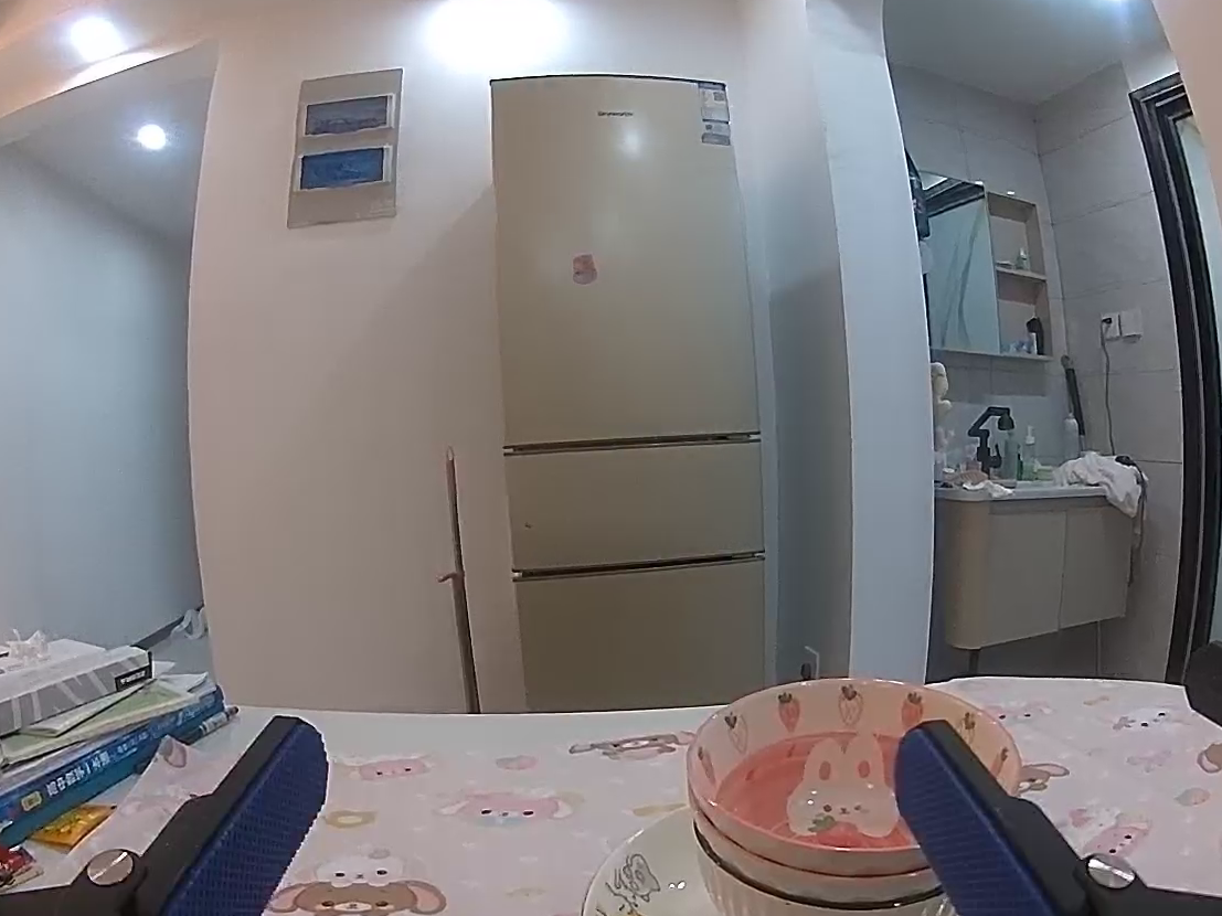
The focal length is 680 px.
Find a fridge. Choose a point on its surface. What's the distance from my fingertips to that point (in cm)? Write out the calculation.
Where the fingertips would meet: pixel (603, 703), depth: about 13.1 cm
Fridge: pixel (623, 275), depth: about 128.4 cm
Forward = object depth - fingertip depth = 128.4 - 13.1 = 115.3 cm
Right of the fingertips: about 3.8 cm
Down from the fingertips: about -53.3 cm
Straight-line distance = sqrt(forward^2 + right^2 + down^2) = sqrt(115.3^2 + 3.8^2 + (-53.3)^2) = 127.1 cm
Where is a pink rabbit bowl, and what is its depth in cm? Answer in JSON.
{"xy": [795, 767], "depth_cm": 27.3}
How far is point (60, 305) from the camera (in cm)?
220.6
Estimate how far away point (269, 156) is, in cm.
159.2
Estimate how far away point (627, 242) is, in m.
1.28
